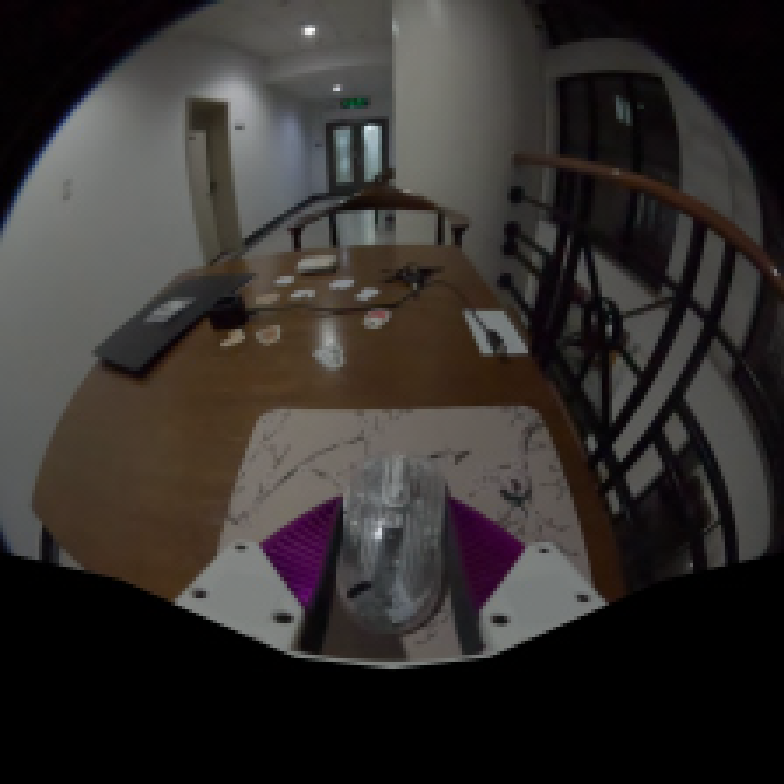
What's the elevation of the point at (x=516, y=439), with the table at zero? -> 0 mm.
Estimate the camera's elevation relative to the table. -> 201 mm.
